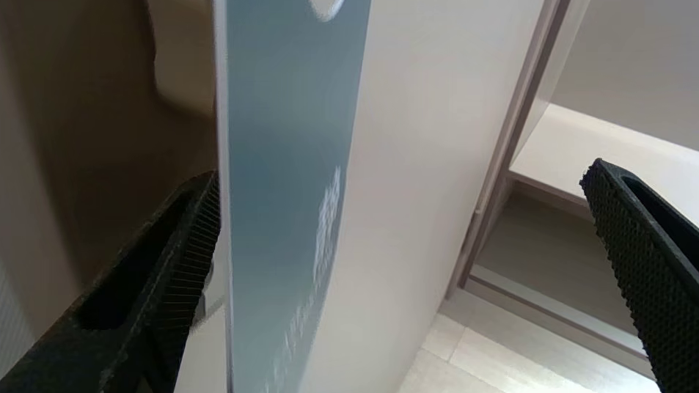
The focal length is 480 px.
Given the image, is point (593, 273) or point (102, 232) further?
point (593, 273)

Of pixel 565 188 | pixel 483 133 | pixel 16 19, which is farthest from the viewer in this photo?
pixel 565 188

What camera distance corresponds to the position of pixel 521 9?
66.3cm

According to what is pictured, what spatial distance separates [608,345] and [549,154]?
1.661 feet

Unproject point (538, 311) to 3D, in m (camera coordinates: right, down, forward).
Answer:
(0.490, 0.298, 1.216)

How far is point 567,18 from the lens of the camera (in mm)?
939

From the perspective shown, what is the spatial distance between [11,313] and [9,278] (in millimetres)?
13

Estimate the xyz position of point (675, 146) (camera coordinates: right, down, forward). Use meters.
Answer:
(0.909, -0.140, 1.291)

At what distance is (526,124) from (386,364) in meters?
0.591

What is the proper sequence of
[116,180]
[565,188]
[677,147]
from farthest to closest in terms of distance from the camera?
[677,147]
[565,188]
[116,180]

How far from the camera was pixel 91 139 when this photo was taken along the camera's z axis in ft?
0.354

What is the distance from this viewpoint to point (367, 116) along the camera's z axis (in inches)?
11.92

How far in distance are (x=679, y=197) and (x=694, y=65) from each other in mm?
379

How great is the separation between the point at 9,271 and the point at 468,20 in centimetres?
42.1

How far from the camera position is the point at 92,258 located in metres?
0.124

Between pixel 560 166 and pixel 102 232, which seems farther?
pixel 560 166

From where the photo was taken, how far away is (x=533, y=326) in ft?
4.043

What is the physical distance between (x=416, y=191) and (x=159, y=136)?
1.319 ft

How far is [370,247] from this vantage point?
0.424 meters

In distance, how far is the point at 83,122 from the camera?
0.341 feet

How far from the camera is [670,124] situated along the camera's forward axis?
4.217 ft

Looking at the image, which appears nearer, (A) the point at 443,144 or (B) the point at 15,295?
(B) the point at 15,295

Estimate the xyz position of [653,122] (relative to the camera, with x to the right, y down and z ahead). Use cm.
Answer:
(85.2, -20.8, 130.2)
